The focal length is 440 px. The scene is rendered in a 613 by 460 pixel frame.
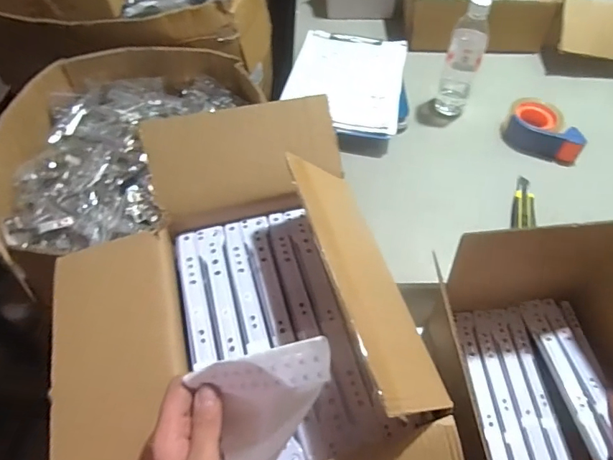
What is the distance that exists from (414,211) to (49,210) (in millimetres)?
575

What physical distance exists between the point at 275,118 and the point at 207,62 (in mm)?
391

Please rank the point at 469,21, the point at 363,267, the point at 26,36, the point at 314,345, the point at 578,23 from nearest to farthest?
1. the point at 314,345
2. the point at 363,267
3. the point at 469,21
4. the point at 578,23
5. the point at 26,36

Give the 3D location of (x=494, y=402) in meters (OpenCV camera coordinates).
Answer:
(0.268, 0.245, 0.620)

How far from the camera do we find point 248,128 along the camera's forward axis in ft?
1.89

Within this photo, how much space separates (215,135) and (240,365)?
30.6cm

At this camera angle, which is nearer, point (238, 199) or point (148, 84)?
point (238, 199)

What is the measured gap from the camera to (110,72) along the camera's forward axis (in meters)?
0.88

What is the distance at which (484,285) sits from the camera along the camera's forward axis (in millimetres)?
583

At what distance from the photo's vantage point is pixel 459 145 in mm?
822

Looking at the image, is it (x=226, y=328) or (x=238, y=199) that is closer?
(x=226, y=328)

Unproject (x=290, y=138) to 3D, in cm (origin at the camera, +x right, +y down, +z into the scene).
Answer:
(-2.0, -12.2, 58.8)

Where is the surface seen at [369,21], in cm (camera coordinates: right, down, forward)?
(15.4, -50.8, 104.3)

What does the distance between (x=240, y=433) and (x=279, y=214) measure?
0.916 feet

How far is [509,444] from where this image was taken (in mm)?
592

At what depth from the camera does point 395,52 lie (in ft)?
2.93

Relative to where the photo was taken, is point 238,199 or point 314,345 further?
point 238,199

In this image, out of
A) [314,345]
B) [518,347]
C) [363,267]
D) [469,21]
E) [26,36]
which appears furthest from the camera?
[26,36]

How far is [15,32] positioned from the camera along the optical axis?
99.4cm

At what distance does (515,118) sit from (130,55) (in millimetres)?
745

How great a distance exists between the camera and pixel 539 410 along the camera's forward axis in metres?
0.61

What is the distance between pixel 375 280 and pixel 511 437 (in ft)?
1.08

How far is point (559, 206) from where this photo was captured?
2.356 feet
